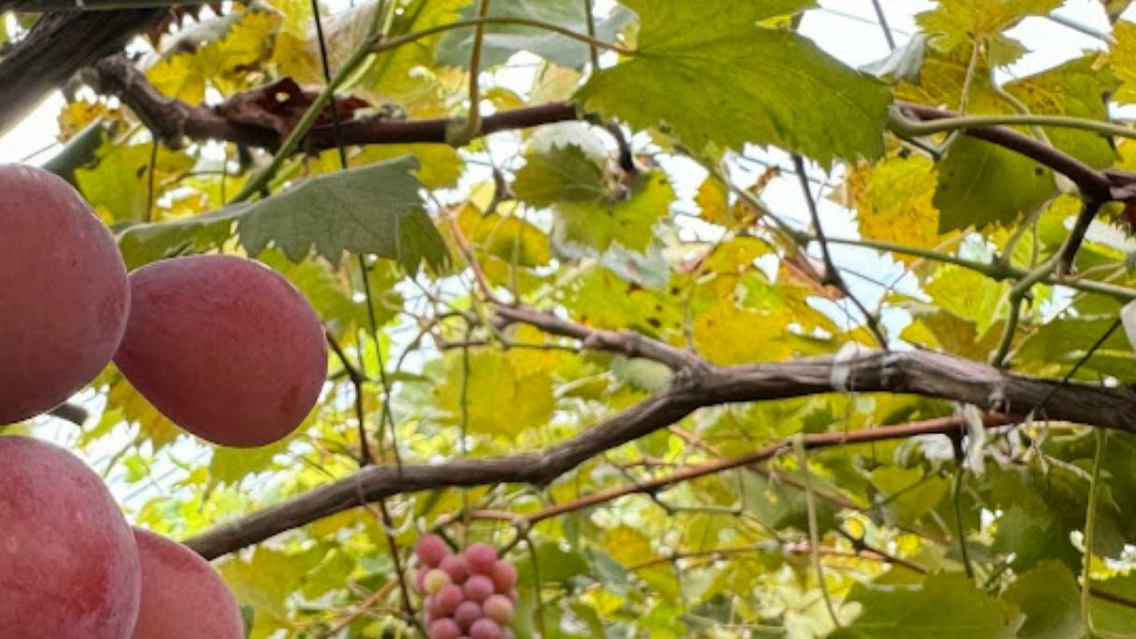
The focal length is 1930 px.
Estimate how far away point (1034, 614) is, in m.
0.839
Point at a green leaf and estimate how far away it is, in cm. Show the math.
Pixel: (313, 220)
Opposite edges: (119, 241), (425, 210)
Apparent span = √((425 - 119)² + (241 - 210)²) = 308 px
Physical span ≈ 10.0 cm
Depth = focal length · physical span / apparent span = 1930 · 10.0 / 308 = 62.7 cm
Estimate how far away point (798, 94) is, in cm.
67.4
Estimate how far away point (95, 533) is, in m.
0.410
